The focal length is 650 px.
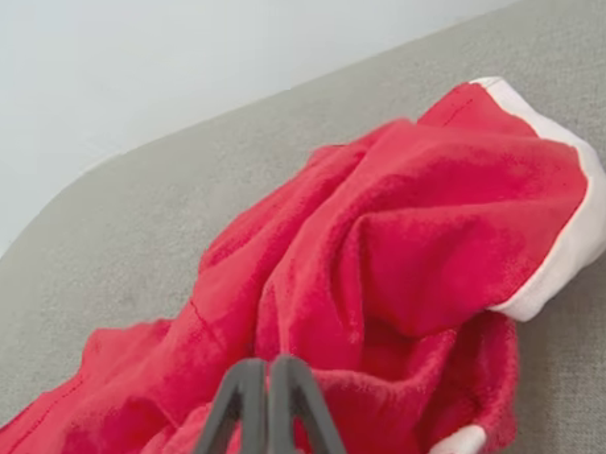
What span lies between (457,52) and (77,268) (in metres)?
0.302

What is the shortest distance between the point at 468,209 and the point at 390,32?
21.40 inches

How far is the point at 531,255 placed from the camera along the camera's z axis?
18.5 centimetres

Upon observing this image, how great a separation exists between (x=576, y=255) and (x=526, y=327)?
0.146ft

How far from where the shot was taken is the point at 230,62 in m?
0.784

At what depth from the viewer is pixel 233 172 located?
0.458 meters

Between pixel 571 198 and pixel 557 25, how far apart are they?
22.3cm

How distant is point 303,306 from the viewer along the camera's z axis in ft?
0.536

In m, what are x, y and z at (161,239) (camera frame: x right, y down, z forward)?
(-0.095, 0.009, 0.438)

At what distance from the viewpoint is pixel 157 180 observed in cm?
54.2

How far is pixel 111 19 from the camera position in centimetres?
80.4

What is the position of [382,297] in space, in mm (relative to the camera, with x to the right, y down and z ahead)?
(22, 20, 180)

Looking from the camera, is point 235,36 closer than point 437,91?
No

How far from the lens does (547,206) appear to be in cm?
19.1

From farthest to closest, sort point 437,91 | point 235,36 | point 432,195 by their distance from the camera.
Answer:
point 235,36, point 437,91, point 432,195

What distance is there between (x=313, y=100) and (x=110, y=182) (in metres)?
0.232

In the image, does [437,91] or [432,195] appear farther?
[437,91]

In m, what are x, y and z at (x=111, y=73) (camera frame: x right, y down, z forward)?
(-0.239, -0.188, 0.855)

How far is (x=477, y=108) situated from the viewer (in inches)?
11.32

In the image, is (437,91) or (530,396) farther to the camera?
(437,91)

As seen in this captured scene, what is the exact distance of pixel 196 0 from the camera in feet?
2.460

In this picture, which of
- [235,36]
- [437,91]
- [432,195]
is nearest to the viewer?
[432,195]

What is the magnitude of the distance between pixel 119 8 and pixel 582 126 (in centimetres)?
62.9
